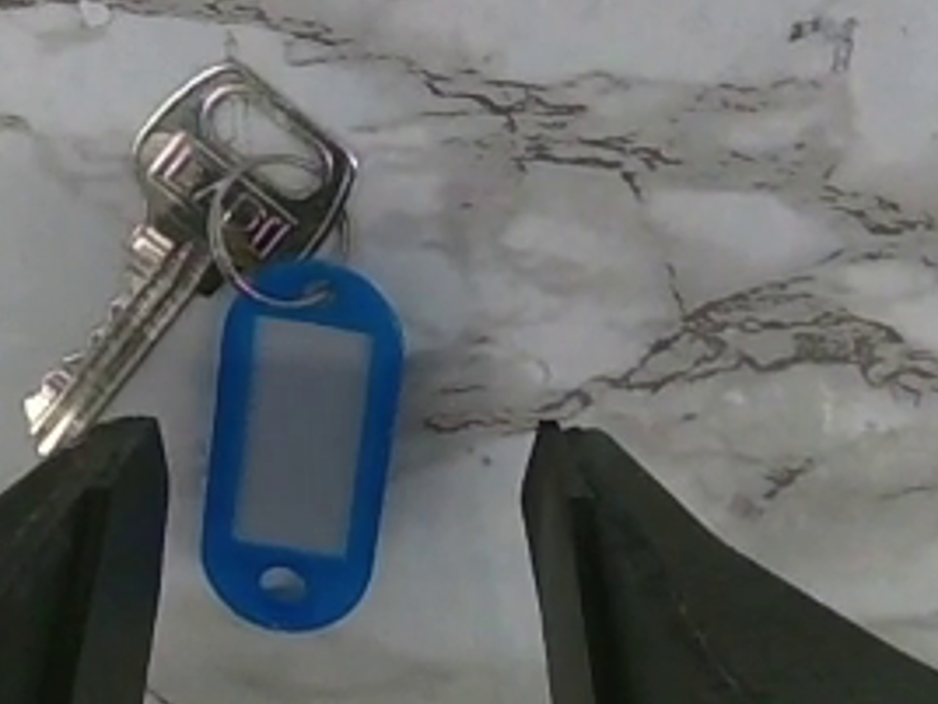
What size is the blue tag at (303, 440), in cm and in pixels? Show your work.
Actual span ≈ 4.9 cm
Opposite edges: (285, 630), (321, 260)
Apparent span = √((321 − 285)² + (630 − 260)²) = 372 px
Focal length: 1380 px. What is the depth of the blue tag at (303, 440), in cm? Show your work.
Depth = focal length × actual span / apparent span = 1380 × 4.9 / 372 = 18.2 cm
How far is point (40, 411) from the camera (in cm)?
16.9
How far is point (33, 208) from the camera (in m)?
0.163
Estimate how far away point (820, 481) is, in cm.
18.3
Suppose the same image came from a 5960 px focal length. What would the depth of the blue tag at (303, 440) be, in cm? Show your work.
Depth = focal length × actual span / apparent span = 5960 × 4.9 / 372 = 78.5 cm
